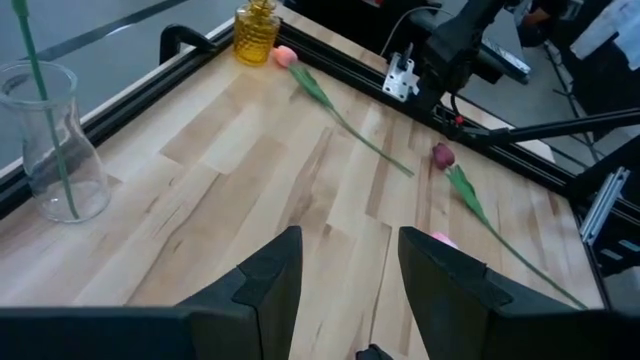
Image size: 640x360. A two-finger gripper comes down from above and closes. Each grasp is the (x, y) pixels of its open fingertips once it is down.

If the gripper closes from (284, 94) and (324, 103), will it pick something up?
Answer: No

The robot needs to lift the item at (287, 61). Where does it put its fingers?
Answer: [[279, 76], [326, 89]]

